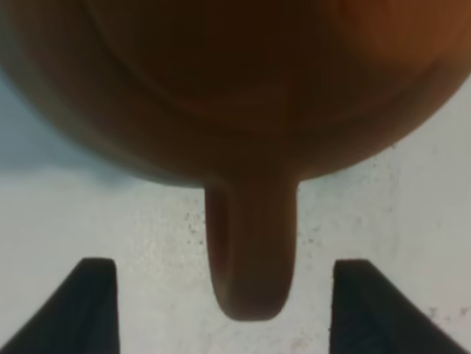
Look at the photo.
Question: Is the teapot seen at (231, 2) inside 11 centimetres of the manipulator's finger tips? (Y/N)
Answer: Y

